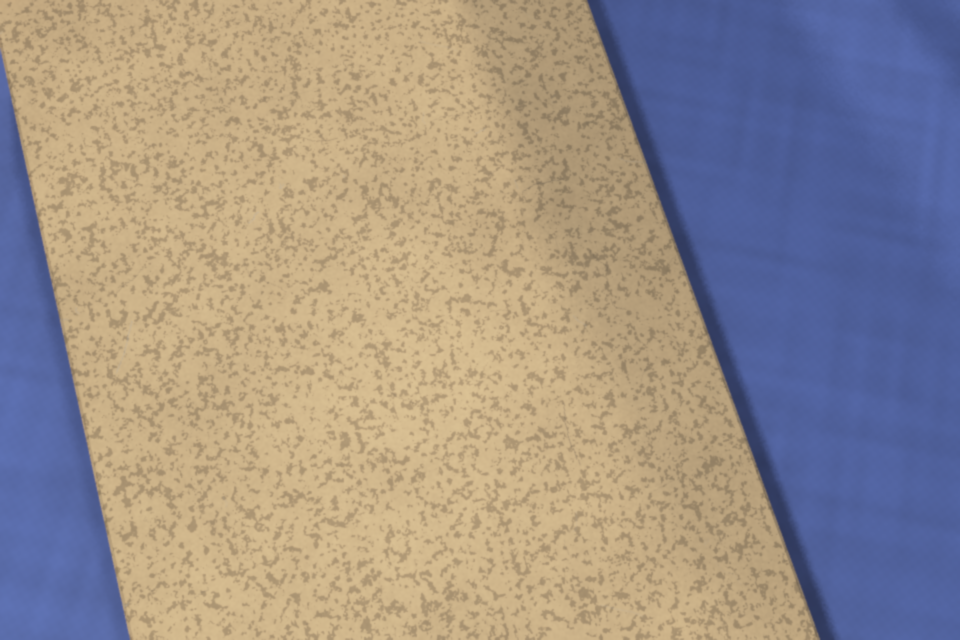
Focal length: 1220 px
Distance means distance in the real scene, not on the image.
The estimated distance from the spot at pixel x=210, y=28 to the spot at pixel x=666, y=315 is 11.9 cm.
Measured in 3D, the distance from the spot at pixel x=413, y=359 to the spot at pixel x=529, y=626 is 5.9 cm.
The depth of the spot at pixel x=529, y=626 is 23.9 cm.
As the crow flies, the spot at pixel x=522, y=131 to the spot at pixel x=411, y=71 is 2.8 cm.
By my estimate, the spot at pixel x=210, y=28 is 27.2 cm from the camera.
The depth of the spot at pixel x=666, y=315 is 25.8 cm.
